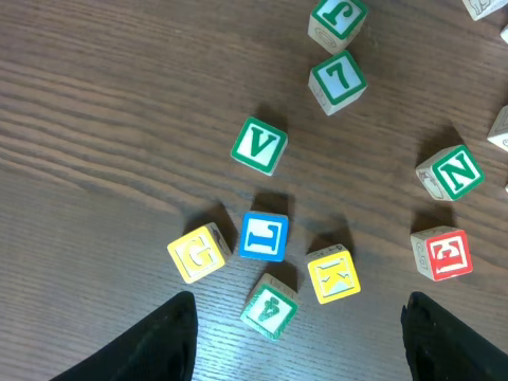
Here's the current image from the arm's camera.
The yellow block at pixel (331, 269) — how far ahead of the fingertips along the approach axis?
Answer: The yellow block at pixel (331, 269): 4.6 in.
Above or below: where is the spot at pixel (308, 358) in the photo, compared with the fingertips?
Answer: In the photo, the spot at pixel (308, 358) is below the fingertips.
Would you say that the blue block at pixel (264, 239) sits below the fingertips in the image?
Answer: No.
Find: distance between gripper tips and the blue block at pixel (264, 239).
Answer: 5.5 in from the fingertips.
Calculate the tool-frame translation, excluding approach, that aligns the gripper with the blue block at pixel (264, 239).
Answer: To center the blue block at pixel (264, 239) on the tool axis, the gripper moves 0.9 in left and 2.3 in down.
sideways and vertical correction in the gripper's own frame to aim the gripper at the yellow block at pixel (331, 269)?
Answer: Move the gripper 0.9 in right and 3.1 in down.
